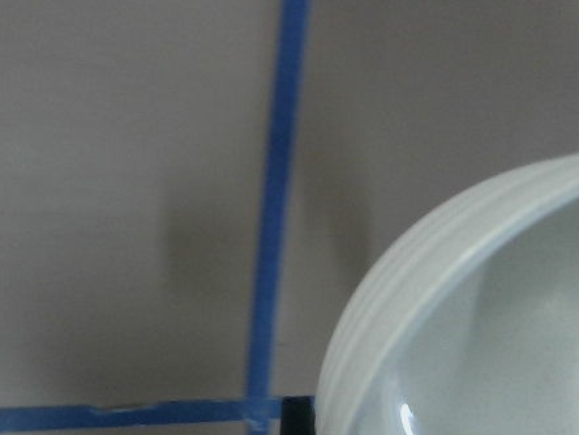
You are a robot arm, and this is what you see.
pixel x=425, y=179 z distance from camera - 9.5 inches
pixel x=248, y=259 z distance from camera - 9.1 inches
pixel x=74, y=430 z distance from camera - 9.1 inches
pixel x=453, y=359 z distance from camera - 8.1 inches
